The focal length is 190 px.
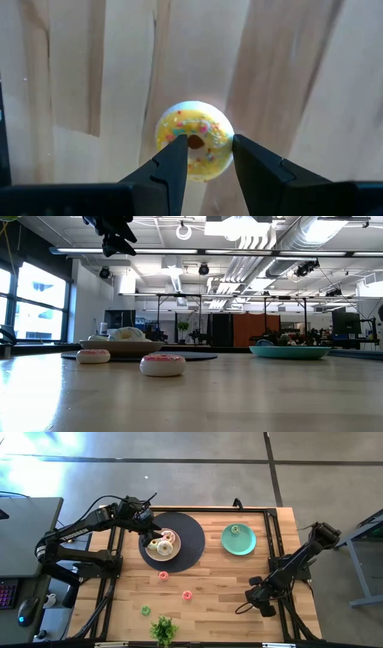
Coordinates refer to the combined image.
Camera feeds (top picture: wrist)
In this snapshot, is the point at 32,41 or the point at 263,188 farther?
the point at 32,41

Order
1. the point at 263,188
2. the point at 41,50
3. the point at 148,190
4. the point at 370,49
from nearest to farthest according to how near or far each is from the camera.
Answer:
the point at 148,190 < the point at 263,188 < the point at 370,49 < the point at 41,50

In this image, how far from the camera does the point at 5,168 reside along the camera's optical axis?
18.5cm

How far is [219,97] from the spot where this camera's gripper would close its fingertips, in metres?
0.027

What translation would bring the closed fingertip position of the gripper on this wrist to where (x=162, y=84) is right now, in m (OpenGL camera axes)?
(-0.031, 0.034, -0.016)

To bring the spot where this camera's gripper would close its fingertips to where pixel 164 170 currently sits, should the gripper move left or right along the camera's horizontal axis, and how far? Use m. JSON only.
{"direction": "left", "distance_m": 0.021}

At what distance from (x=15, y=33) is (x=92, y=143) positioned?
102 millimetres

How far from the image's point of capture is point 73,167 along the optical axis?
0.162 metres

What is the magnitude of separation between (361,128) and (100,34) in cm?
16.5

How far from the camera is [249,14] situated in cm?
10.4

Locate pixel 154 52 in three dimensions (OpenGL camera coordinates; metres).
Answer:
(-0.025, 0.035, -0.122)

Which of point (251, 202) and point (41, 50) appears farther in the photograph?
point (41, 50)

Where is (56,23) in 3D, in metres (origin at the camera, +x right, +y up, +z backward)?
(-0.097, 0.060, -0.135)

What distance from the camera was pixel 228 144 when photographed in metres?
0.104

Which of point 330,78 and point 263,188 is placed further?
point 330,78

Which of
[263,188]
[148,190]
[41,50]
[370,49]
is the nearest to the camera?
[148,190]

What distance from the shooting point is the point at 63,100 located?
0.489 feet

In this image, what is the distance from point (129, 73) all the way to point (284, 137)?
10.6 centimetres

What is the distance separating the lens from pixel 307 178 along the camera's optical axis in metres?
0.060

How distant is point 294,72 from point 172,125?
0.237 feet

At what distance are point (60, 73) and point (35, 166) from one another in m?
0.095

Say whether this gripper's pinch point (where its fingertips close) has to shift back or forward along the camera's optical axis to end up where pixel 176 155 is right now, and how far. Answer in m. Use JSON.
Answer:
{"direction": "back", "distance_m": 0.031}

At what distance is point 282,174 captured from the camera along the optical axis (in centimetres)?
6.2

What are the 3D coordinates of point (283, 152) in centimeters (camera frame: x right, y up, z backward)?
(5.3, -2.6, -11.5)

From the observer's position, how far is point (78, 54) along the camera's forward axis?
13.6cm

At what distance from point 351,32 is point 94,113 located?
0.165m

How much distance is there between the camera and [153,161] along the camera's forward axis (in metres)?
0.073
